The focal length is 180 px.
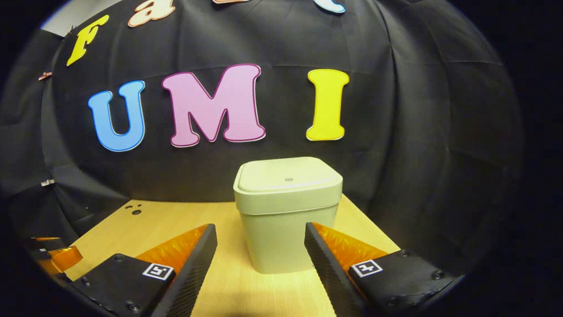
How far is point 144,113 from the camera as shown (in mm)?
510

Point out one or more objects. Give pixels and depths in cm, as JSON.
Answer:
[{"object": "pale green desktop garbage bin", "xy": [286, 212], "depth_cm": 28.9}]

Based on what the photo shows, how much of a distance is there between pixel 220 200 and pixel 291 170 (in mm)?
532

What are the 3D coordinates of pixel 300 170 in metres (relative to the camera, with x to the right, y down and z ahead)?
(0.038, 0.028, 0.365)

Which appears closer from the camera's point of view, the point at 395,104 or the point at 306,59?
the point at 306,59

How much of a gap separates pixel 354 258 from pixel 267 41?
66.8 cm

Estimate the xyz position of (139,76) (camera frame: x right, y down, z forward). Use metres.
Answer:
(-0.512, -0.347, 0.444)

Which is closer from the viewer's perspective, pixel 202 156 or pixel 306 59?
pixel 306 59

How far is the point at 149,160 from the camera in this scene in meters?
0.594

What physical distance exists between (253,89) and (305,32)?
0.324 meters

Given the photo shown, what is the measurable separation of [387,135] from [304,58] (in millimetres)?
519

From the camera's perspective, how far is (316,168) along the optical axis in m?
0.377

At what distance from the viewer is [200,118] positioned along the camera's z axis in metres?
0.566

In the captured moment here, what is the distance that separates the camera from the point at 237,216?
0.673m

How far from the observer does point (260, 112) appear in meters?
0.596

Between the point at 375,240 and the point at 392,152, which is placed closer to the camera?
the point at 375,240

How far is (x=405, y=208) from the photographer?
0.644 meters

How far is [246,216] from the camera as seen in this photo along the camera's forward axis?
0.302 metres
